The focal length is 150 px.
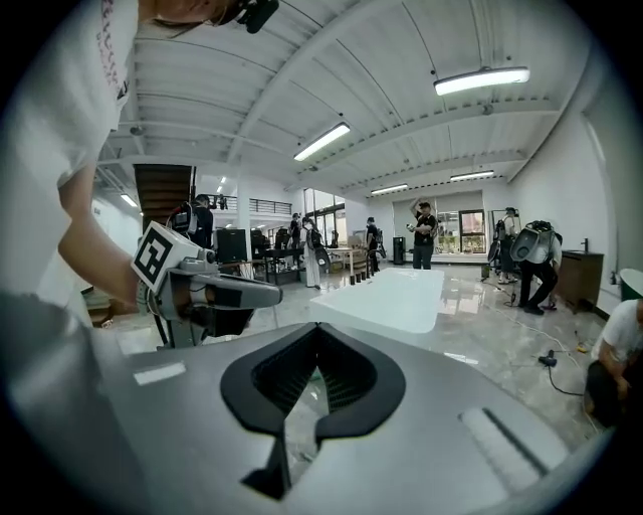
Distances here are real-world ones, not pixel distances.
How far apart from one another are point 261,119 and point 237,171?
1.372 m

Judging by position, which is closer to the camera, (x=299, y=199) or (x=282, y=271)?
(x=282, y=271)

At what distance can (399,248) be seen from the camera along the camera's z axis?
202.24 inches

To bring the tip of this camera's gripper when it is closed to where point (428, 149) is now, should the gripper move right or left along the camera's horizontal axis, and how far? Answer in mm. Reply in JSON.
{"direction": "right", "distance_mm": 2253}

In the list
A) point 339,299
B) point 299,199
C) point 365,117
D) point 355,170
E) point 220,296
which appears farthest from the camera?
point 299,199

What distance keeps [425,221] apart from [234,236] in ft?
9.931

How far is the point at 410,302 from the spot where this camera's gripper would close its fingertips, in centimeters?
90.7

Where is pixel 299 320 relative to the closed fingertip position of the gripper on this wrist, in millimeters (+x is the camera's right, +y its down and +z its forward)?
(-239, 761, 1711)

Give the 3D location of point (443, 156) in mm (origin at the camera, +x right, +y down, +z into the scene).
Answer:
(2786, -2231, 2474)

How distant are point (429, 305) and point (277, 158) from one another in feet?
11.517

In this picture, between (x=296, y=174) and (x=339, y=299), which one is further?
(x=296, y=174)

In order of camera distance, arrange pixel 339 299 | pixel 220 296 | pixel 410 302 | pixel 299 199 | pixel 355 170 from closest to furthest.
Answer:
pixel 220 296, pixel 410 302, pixel 339 299, pixel 355 170, pixel 299 199

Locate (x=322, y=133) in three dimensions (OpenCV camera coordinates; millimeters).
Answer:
(43, -2041, 2127)

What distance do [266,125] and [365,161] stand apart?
2263 millimetres

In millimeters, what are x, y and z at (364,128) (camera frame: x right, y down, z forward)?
(729, -2076, 1990)

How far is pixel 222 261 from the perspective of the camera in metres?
1.776

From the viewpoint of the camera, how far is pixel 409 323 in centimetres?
57.1

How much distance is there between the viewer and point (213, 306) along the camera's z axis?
0.167 m

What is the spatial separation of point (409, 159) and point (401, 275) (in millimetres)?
3041

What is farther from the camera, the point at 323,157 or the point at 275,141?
the point at 323,157

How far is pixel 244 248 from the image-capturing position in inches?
78.94

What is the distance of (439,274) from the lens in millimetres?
1344

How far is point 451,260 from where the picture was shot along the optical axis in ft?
14.024

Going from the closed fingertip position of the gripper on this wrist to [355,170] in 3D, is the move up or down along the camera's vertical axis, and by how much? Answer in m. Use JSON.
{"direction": "up", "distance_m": 2.259}

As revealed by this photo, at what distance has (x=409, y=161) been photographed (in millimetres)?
2933

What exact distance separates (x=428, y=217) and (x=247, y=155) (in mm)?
3617

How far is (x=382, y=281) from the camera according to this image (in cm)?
132.4
